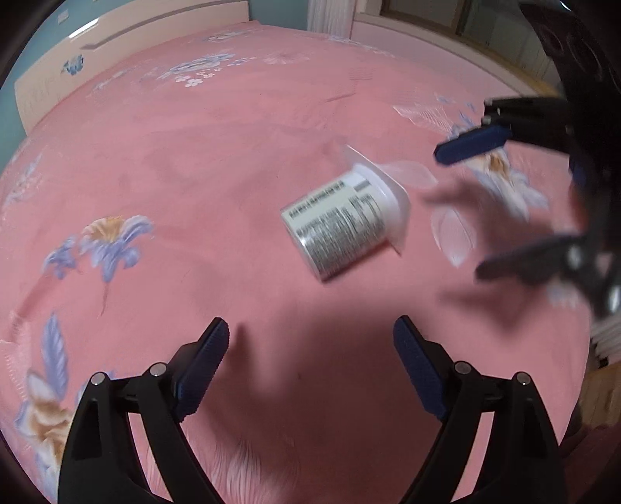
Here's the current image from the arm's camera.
closer to camera: the surface at <466, 339> or the surface at <139, 416>?

The surface at <139, 416> sits closer.

Say the depth of the cup near <344, 225>.

I'd say 0.125 m.

Looking at this photo, is the surface at <264, 212> or the surface at <228, 287> farther from where the picture was taken?

The surface at <264, 212>, I'd say.

How far from the camera would you say the surface at <223, 291> is?

Its depth is about 0.141 m.

what is distance of the surface at <152, 251> to the camera

About 0.146 m.

Can you estimate how far the surface at <223, 291> is from the cup near <344, 225>?

Somewhere around 0.084 m.

Tell me the distance between the camera and the surface at <385, 211>.

Around 0.127 m.

Taking depth into account, what's the distance between the surface at <139, 416> and the surface at <152, 251>?

Looks like 0.116 m.

